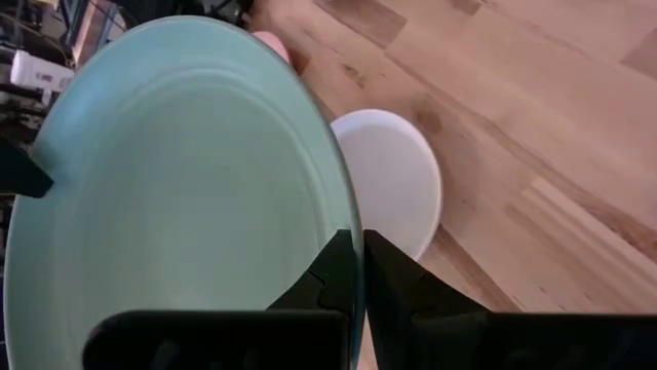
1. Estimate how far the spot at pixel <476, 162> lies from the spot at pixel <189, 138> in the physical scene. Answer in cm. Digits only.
24.7
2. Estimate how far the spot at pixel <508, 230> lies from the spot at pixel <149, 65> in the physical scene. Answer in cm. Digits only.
28.2
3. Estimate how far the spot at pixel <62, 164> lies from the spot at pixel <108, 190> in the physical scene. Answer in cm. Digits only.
2.7
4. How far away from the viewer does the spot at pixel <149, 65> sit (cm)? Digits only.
15.2
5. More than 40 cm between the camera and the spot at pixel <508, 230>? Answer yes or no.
no
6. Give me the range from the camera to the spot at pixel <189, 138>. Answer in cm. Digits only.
15.8
